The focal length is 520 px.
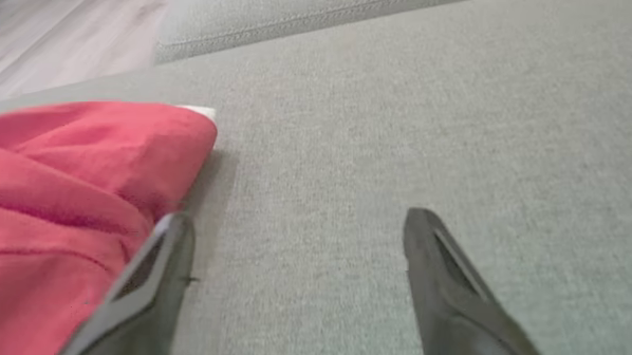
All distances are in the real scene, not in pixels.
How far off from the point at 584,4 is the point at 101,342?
1.177 ft

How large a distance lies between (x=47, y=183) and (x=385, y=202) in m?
0.127

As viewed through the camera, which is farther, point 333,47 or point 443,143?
point 333,47

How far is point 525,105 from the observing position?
0.248m

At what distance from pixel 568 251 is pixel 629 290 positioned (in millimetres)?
22

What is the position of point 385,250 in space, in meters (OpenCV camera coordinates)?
(0.025, 0.027, 0.193)

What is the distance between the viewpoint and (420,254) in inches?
3.74

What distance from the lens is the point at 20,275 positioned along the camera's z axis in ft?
0.517

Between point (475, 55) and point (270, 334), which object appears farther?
point (475, 55)

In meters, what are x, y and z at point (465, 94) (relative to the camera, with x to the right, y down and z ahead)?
(0.075, -0.041, 0.265)

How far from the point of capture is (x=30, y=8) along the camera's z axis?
2.471 meters

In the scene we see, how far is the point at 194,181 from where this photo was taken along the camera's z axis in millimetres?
250

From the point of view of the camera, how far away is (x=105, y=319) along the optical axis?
7.9 cm

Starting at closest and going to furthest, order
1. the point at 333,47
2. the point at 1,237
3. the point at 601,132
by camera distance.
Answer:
the point at 1,237 < the point at 601,132 < the point at 333,47

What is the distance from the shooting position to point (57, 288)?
16.1 cm

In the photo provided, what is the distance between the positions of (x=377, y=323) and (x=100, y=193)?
107mm

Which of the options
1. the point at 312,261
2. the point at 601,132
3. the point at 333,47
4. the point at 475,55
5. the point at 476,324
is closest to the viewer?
the point at 476,324

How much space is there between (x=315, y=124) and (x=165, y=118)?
78mm

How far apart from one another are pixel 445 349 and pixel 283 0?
21.60 inches

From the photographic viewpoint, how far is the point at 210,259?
0.207 m

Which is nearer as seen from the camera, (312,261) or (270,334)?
(270,334)

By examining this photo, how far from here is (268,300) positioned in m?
0.186

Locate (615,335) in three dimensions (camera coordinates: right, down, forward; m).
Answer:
(0.087, 0.046, 0.154)
